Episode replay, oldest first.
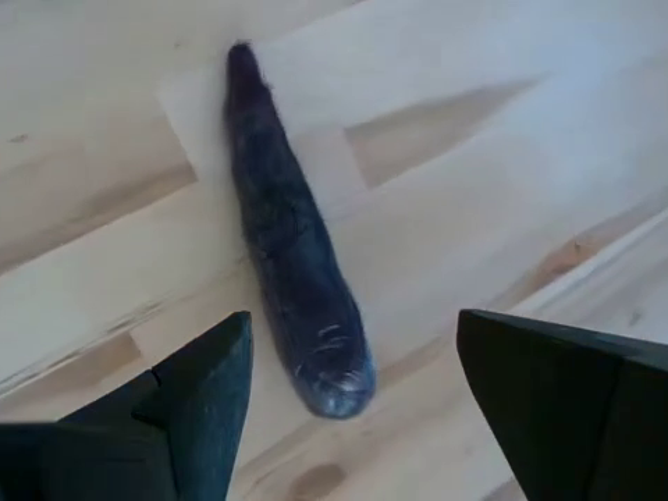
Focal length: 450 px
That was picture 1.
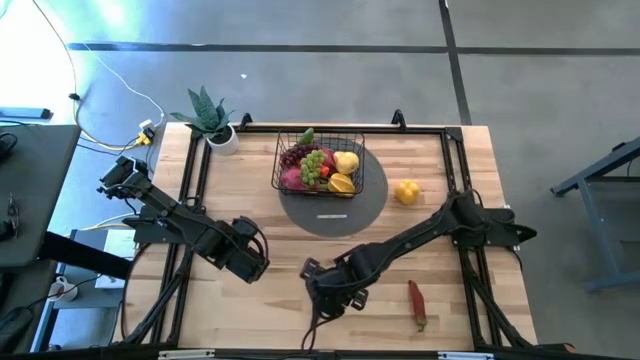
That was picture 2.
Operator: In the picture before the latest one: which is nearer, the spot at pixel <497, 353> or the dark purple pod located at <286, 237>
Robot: spot at pixel <497, 353>
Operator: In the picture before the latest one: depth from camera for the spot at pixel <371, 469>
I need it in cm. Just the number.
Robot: 23.3
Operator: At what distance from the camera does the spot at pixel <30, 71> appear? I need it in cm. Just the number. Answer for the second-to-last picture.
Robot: 17.2
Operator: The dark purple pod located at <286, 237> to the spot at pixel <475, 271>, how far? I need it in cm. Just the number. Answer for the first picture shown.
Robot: 11.5
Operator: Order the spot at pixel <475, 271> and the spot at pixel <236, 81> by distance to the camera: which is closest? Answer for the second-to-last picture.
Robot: spot at pixel <236, 81>
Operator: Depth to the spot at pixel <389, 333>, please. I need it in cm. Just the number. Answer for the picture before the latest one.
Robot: 23.0
